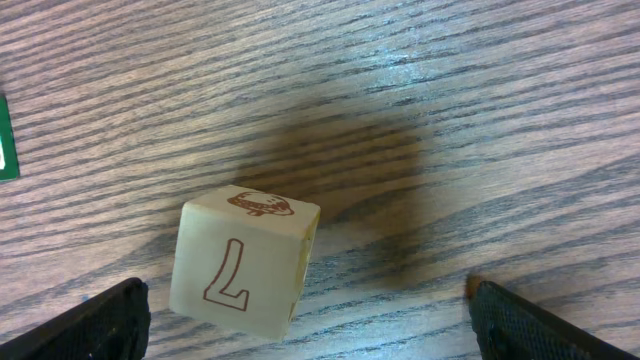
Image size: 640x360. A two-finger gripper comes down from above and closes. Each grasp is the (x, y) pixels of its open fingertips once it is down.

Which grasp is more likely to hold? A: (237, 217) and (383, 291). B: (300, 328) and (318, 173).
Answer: B

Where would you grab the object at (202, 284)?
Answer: [[228, 332], [295, 141]]

